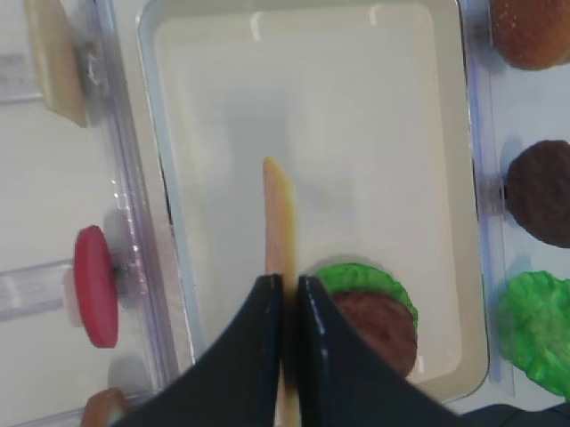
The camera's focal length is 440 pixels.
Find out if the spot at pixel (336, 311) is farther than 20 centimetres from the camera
No.
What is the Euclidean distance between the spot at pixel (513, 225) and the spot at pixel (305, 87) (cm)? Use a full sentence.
The direct distance between the spot at pixel (513, 225) and the spot at pixel (305, 87) works out to 23.2 centimetres.
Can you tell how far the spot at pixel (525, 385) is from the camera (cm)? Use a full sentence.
Measured from the camera, the spot at pixel (525, 385) is 42.9 centimetres away.
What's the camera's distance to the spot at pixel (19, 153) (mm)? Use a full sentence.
The z-distance from the camera to the spot at pixel (19, 153) is 308 millimetres.
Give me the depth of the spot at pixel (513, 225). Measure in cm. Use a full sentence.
The spot at pixel (513, 225) sits 40.6 centimetres from the camera.
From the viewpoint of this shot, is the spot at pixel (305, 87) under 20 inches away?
Yes.
